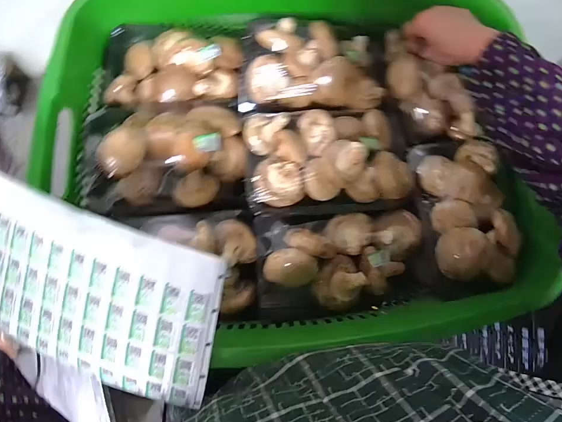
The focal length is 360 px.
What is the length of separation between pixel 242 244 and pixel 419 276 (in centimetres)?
22.7

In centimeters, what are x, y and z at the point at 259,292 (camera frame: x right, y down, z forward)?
(-2.4, 9.0, 39.0)

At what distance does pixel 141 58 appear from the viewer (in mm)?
420

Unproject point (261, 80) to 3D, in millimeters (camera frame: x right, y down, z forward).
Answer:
(-25, -151, 405)

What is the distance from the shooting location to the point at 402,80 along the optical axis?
431 millimetres

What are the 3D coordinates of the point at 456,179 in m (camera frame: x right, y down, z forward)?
(0.203, -0.032, 0.385)

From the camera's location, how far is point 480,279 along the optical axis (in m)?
0.38

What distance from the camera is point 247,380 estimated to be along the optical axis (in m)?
0.29

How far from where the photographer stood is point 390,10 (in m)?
0.42

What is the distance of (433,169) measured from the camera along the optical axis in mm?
399

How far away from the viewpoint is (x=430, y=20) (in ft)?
1.13

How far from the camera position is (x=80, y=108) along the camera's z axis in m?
0.38

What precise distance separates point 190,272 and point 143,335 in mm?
64

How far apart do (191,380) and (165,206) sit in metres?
0.20

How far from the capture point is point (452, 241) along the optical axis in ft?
1.26

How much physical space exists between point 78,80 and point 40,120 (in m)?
0.08
